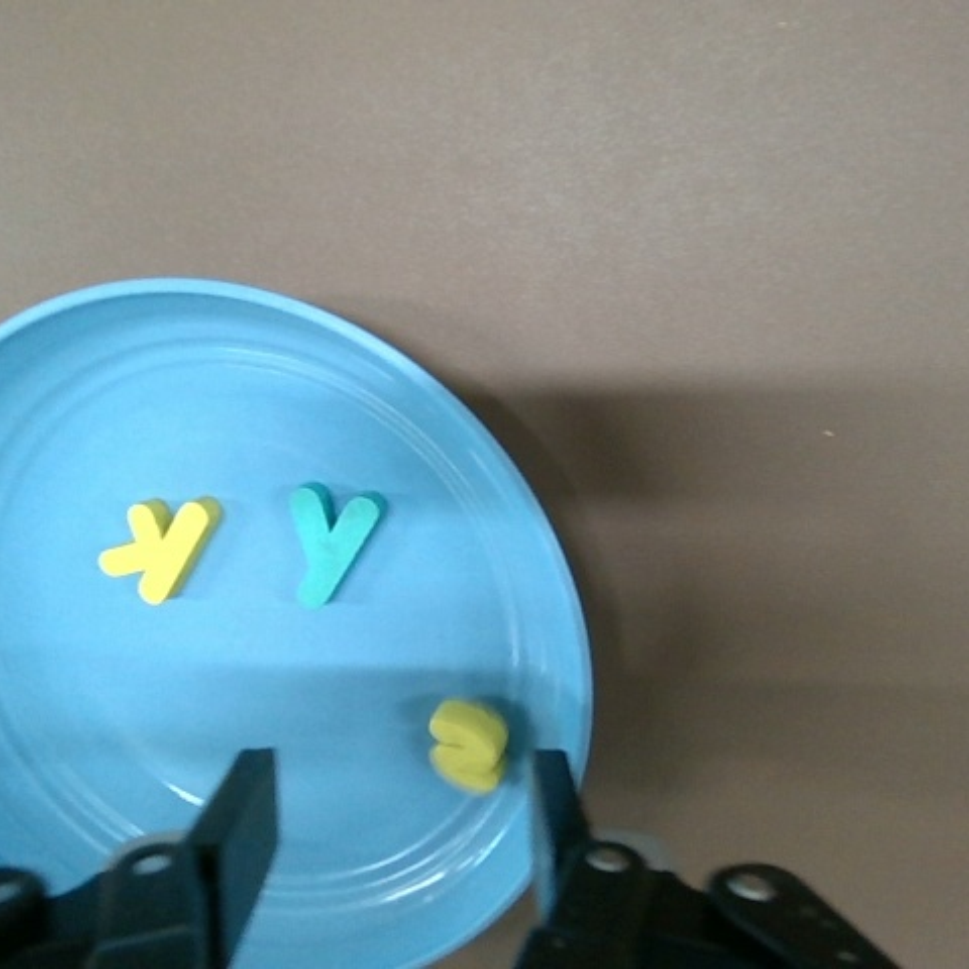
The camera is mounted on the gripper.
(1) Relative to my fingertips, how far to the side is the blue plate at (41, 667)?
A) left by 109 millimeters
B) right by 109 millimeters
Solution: A) left by 109 millimeters
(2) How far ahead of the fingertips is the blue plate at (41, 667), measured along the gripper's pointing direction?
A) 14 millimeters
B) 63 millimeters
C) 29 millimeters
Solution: B) 63 millimeters
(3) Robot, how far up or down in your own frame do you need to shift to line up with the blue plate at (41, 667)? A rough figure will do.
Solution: Up by 6 millimeters
